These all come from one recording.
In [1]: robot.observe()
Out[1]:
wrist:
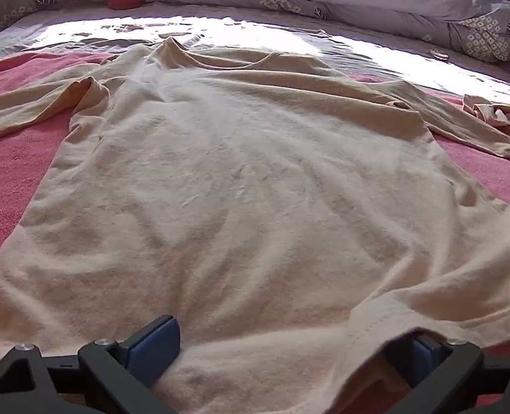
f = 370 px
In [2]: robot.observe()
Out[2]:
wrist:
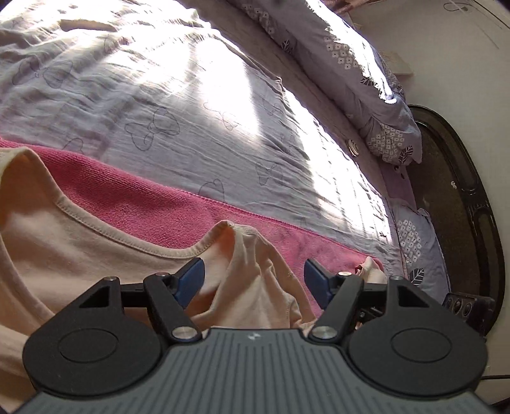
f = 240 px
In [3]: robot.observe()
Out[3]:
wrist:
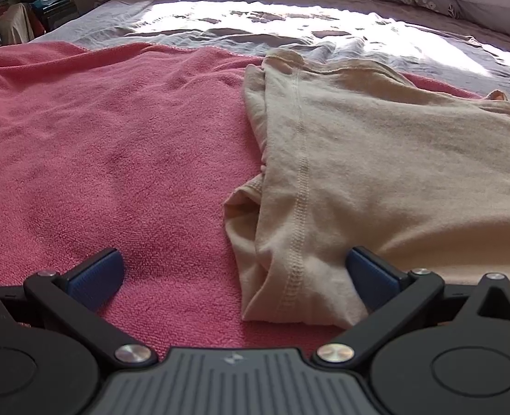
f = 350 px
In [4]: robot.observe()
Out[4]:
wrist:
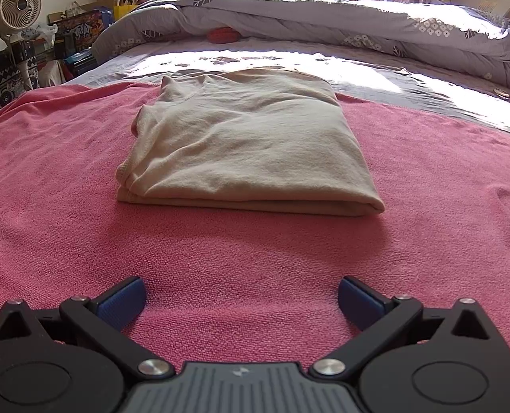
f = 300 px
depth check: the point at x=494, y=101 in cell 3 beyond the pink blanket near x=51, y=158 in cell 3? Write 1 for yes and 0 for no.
1
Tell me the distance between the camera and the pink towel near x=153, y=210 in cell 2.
0.157 m
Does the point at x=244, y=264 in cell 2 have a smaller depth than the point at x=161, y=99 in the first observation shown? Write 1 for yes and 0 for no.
1
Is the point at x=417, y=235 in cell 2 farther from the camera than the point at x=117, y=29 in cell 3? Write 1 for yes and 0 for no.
1
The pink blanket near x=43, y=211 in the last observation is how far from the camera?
0.180 m
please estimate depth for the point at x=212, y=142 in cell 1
0.279 m
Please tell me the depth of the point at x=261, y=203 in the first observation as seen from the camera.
0.223 m
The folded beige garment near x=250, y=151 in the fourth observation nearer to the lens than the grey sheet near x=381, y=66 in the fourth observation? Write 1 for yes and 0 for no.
1
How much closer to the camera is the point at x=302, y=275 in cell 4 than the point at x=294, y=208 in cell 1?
0.073 m
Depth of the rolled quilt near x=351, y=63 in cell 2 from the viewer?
0.584 m
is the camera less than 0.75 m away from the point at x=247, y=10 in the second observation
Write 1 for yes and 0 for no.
1
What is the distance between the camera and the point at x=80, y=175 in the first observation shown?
0.219 m
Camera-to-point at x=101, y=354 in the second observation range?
0.045 m
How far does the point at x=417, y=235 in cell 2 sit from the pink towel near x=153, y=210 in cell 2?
0.974 m
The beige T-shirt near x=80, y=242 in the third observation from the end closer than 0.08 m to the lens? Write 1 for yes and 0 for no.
0
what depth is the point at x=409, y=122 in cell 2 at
0.830 m
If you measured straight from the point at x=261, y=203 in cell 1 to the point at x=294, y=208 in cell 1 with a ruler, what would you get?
0.020 m
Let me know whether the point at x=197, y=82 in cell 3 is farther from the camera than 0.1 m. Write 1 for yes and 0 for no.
1
